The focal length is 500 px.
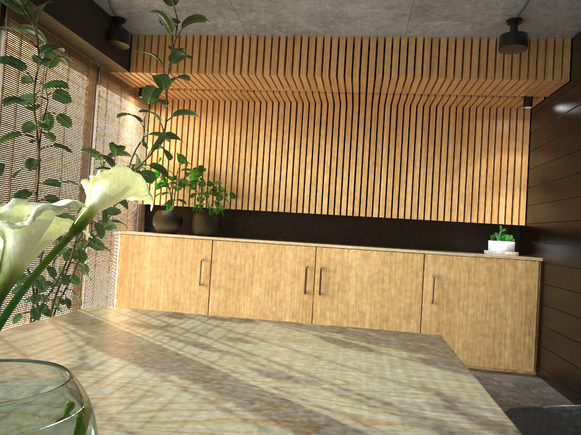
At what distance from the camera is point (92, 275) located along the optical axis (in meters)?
5.58

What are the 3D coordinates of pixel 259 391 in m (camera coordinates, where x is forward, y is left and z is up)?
(1.45, 0.09, -0.50)

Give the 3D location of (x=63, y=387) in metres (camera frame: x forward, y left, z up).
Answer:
(0.67, 0.30, -0.23)

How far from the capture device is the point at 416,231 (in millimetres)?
6457

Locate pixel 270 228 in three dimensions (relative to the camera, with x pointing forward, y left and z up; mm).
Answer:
(6712, 269, -148)

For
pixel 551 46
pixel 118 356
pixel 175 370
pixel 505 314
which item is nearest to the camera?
pixel 175 370

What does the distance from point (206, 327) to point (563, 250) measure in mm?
4029

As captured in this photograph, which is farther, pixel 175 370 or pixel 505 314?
pixel 505 314

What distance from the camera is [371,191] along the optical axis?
635 cm

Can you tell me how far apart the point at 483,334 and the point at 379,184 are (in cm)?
213

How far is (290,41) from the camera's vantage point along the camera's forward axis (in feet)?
17.7

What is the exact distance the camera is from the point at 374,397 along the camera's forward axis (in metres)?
1.45

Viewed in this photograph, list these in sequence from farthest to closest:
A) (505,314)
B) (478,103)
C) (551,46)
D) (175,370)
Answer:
1. (478,103)
2. (505,314)
3. (551,46)
4. (175,370)

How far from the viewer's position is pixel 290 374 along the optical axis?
5.36ft

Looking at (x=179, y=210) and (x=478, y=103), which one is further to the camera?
(x=179, y=210)

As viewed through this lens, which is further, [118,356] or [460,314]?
[460,314]

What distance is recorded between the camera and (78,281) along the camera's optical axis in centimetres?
457

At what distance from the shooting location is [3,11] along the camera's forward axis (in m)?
4.03

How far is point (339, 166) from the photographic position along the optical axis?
21.1ft

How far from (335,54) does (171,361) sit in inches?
171

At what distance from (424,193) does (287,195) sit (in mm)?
1712

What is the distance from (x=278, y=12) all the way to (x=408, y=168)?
8.39 feet

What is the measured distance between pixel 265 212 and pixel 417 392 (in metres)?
5.29
